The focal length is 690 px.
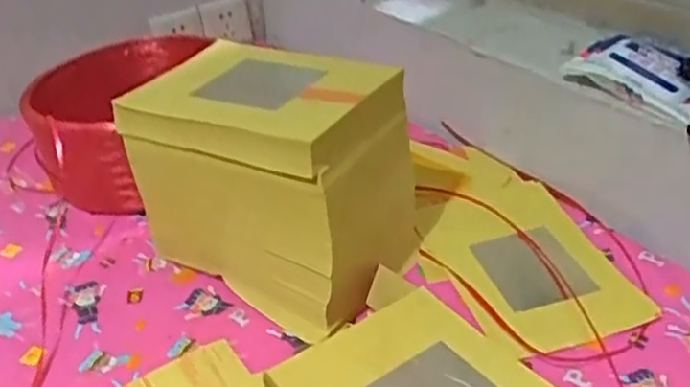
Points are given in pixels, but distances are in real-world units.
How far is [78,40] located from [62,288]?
83.5 cm

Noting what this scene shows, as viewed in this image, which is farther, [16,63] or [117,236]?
[16,63]

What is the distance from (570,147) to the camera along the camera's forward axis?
0.824 m

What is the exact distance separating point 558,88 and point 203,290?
0.440 m

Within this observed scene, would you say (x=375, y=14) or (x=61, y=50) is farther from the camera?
(x=61, y=50)

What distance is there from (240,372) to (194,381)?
31mm

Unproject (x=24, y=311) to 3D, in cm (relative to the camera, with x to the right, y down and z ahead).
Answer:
(-32.1, 11.9, 69.6)

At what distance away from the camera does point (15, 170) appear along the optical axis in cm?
92.8

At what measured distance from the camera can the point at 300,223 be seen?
0.593m

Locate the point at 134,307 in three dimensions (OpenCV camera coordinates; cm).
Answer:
(-21.1, 11.4, 69.6)

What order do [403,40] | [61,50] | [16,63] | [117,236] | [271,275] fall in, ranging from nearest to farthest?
[271,275]
[117,236]
[403,40]
[61,50]
[16,63]

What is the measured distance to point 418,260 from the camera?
73.2 cm

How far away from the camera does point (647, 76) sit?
689 mm

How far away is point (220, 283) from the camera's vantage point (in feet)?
2.329

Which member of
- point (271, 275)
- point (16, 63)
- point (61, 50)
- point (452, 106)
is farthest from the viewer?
point (16, 63)

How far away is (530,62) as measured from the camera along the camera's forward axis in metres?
0.783

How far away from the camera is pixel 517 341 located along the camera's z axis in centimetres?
59.8

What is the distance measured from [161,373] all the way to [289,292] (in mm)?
177

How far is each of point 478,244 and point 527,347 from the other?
145 mm

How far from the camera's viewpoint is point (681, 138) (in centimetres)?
65.9

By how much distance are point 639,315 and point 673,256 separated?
0.077 m

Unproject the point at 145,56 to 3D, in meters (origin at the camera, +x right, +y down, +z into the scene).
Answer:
(-0.274, -0.187, 0.951)

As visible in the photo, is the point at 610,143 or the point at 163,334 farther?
the point at 610,143
